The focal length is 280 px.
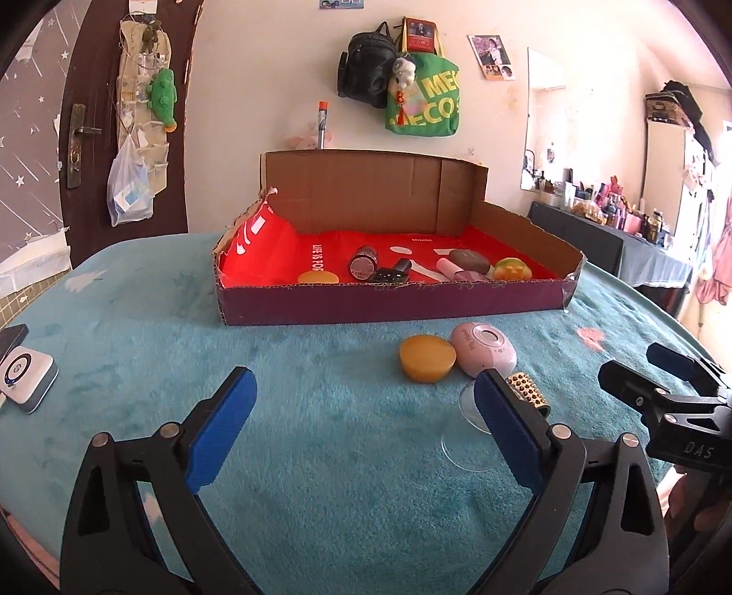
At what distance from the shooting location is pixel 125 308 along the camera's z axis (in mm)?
215

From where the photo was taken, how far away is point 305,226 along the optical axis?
434 mm

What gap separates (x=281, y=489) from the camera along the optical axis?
0.101 metres

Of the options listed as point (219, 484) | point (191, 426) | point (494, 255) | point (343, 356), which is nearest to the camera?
point (191, 426)

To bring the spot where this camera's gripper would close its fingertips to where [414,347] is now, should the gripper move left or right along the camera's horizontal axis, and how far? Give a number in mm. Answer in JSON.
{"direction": "right", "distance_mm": 33}

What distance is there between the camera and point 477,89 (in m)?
1.039

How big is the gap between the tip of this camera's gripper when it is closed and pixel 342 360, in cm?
6.0

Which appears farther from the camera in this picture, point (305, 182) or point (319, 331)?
point (305, 182)

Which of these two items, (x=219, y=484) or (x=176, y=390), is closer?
(x=219, y=484)

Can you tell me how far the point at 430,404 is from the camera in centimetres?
15.6

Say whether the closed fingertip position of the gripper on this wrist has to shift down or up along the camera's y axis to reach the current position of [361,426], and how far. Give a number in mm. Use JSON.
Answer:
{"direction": "down", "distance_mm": 38}

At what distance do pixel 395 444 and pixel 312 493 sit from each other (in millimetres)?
50

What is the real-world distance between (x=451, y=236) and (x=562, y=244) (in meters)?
0.231

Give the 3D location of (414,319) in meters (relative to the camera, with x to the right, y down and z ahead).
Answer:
(0.043, 0.024, 0.238)

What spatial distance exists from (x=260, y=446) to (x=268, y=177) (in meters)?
0.381

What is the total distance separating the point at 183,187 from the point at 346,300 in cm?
138.1

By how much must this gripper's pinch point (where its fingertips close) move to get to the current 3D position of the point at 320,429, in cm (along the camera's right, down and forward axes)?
(-2.3, 3.8, 0.5)

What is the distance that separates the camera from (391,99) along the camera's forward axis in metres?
0.936

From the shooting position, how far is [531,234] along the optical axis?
0.318 meters

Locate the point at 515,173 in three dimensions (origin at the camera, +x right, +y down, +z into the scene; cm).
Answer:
(80.3, -62.9, 124.6)

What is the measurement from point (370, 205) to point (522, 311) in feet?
0.928

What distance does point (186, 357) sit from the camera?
0.560 ft

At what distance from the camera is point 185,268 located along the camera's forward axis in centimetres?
31.0

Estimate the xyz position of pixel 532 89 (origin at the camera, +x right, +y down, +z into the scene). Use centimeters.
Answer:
(91.3, -109.5, 102.0)

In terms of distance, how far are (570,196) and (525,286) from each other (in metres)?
1.451

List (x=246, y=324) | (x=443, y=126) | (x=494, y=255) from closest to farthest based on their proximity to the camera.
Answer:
(x=246, y=324) → (x=494, y=255) → (x=443, y=126)

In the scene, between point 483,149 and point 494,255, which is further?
point 483,149
